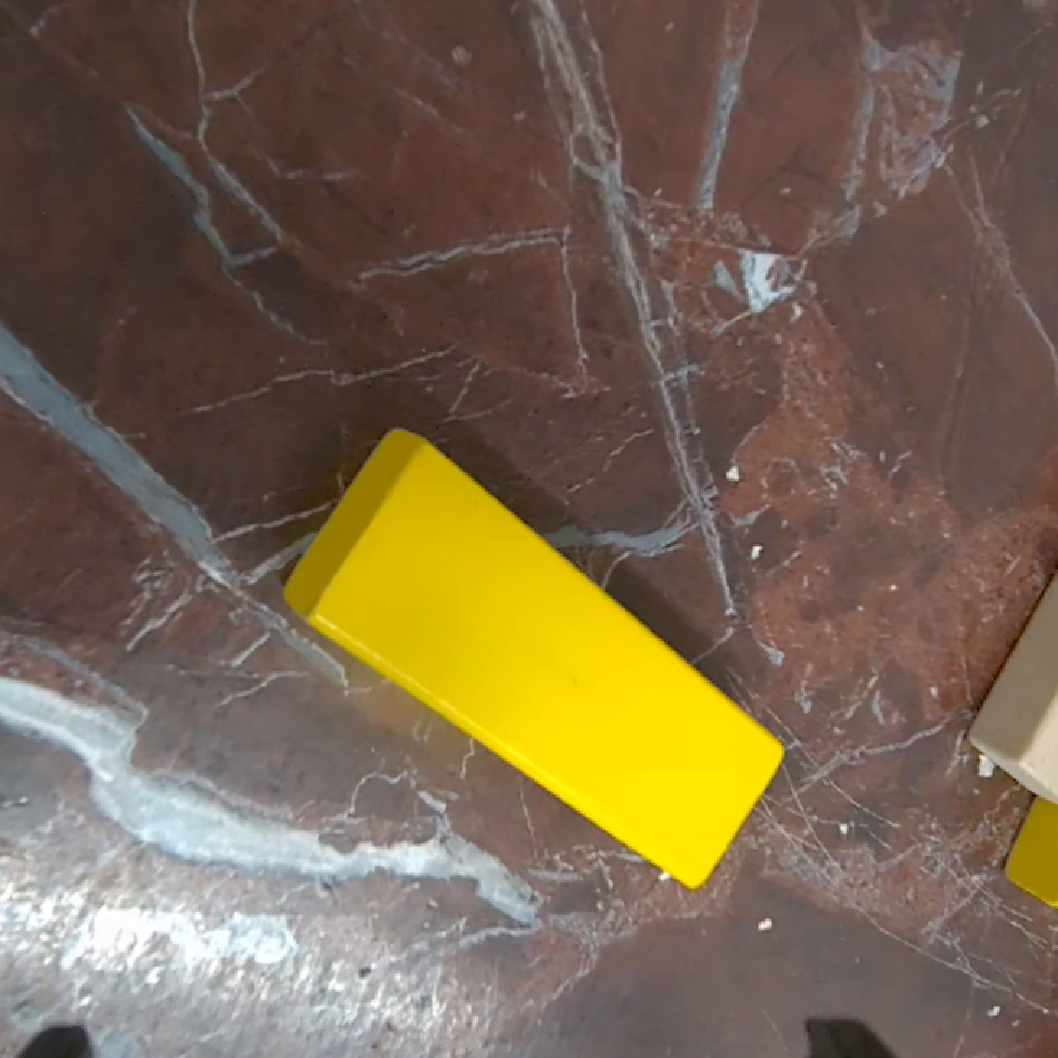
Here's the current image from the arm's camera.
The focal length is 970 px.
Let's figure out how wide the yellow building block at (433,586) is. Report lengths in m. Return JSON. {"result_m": 0.029}
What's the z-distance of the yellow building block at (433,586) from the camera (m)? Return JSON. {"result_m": 0.143}
